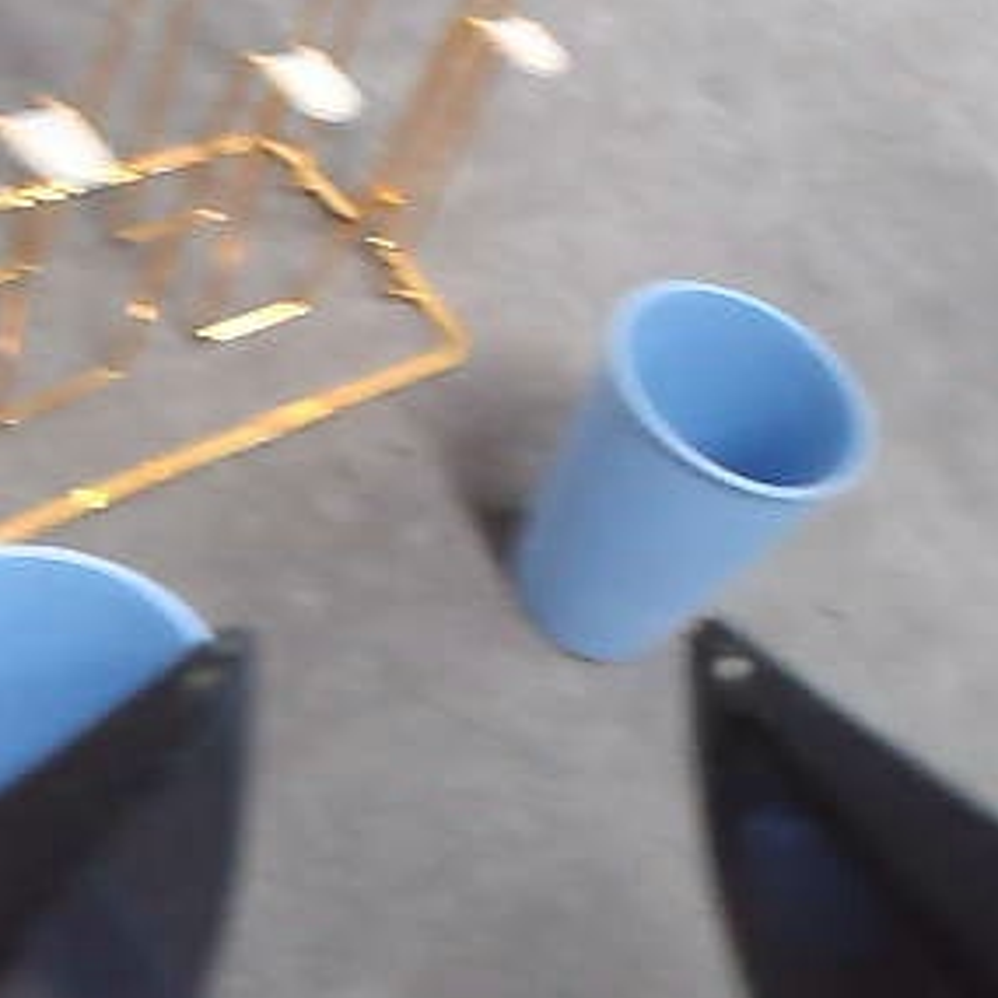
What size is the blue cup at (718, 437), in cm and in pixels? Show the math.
True size ≈ 12.1 cm
Edge pixels: (621, 659), (774, 309)
Apparent size = √((774 - 621)² + (659 - 309)²) = 382 px
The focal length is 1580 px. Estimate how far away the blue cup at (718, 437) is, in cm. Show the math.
Depth = focal length · true size / apparent size = 1580 · 12.1 / 382 = 50.0 cm
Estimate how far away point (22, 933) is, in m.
0.084
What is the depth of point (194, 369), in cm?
53.3
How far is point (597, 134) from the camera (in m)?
0.718
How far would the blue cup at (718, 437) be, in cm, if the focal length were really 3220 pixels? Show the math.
Depth = focal length · true size / apparent size = 3220 · 12.1 / 382 = 102.0 cm
